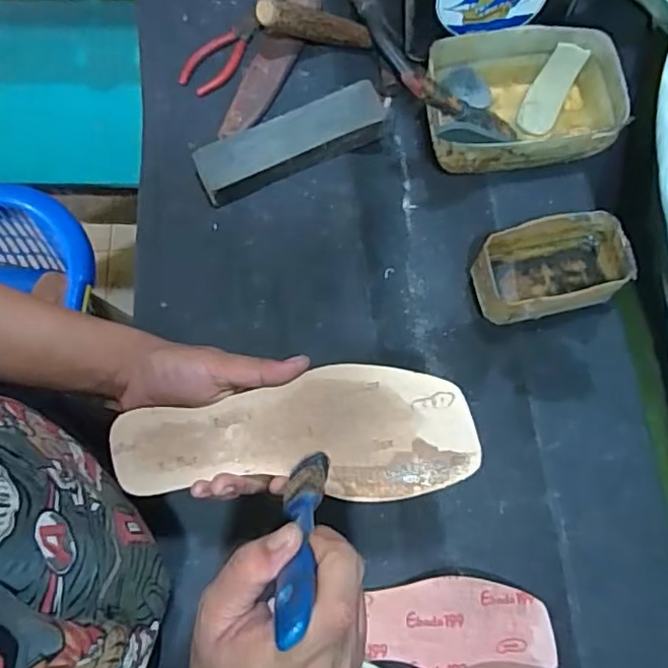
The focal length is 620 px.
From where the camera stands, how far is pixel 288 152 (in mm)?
602

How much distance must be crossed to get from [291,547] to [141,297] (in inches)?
14.96

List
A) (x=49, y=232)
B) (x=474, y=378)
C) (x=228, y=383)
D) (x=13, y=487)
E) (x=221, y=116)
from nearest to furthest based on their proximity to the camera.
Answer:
(x=13, y=487), (x=228, y=383), (x=474, y=378), (x=221, y=116), (x=49, y=232)

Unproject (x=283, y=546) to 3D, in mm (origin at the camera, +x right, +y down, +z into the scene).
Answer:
(-24, 100, 290)

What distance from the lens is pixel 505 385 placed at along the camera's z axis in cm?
57.7

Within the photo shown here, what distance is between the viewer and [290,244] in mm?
615

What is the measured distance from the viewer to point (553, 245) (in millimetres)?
582

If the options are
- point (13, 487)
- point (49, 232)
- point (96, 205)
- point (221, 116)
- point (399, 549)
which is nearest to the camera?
point (13, 487)

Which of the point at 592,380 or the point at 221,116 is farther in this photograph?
the point at 221,116

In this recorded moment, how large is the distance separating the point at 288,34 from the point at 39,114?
1.853ft

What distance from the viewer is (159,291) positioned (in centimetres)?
60.3

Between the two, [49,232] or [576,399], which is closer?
[576,399]

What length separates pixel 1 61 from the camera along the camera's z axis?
100.8 cm

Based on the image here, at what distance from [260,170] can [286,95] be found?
122 millimetres

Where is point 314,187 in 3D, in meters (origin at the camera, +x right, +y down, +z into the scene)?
(-0.020, -0.150, 0.630)

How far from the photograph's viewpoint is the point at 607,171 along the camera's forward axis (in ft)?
2.85

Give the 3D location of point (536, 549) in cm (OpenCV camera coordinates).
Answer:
(17.5, 18.6, 53.2)

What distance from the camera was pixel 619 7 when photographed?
2.424ft

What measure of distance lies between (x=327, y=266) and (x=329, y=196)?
0.08m

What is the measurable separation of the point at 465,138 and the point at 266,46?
0.856 feet

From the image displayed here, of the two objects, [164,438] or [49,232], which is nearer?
[164,438]

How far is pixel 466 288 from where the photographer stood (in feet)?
2.04

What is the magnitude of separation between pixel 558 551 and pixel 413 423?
226 millimetres
